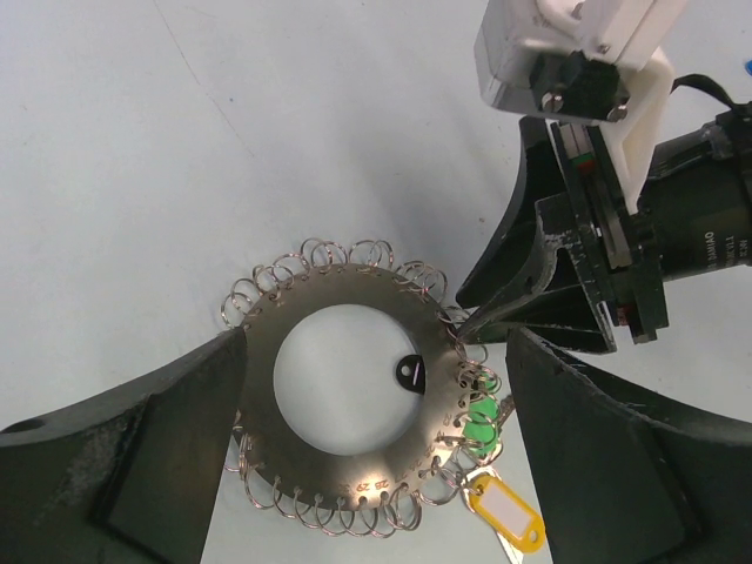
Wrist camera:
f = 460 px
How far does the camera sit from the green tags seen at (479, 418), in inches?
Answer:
10.8 inches or so.
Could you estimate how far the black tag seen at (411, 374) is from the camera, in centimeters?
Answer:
Looks like 27.9 centimeters.
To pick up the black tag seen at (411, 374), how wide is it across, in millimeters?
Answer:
roughly 18 millimeters
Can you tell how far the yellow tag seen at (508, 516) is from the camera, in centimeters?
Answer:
Roughly 25.5 centimeters from the viewpoint.
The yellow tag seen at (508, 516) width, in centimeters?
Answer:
That'd be about 2.2 centimeters.
